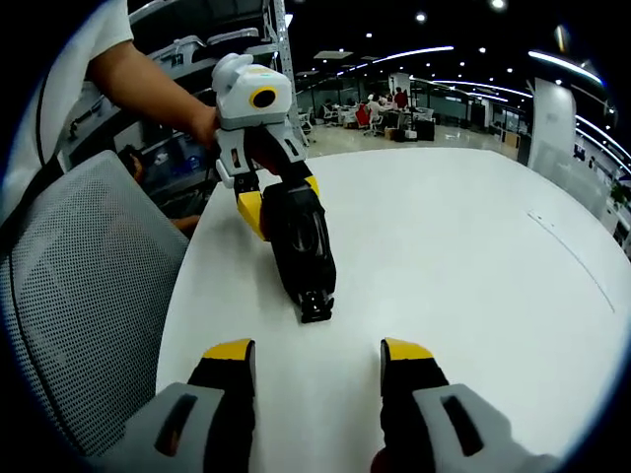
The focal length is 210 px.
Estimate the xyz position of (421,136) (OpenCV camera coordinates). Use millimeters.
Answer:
(2185, -2303, 3644)

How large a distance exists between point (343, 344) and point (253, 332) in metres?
0.072

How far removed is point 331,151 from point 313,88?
3.258 meters

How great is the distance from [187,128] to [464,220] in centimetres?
42.2

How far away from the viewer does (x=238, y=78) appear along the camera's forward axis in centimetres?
14.0

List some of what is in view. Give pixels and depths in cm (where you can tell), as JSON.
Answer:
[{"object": "grey mesh chair", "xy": [79, 295]}, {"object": "tape measure", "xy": [301, 240], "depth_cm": 14.5}]

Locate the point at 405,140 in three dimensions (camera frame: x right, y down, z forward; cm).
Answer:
(180.1, -216.2, 369.6)

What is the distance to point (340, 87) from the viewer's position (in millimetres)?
4701

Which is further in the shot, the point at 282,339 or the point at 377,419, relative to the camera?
the point at 282,339

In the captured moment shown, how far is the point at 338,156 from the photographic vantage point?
52.7 centimetres

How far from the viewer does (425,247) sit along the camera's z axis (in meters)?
0.211

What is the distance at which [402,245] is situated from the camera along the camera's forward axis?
0.713ft

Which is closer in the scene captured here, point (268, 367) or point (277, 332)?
point (268, 367)

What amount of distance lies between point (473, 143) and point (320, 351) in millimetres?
5429

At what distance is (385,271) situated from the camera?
0.628 ft

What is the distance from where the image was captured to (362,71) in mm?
4337

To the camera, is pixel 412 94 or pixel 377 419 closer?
pixel 377 419

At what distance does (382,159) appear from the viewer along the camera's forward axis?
48.6 centimetres
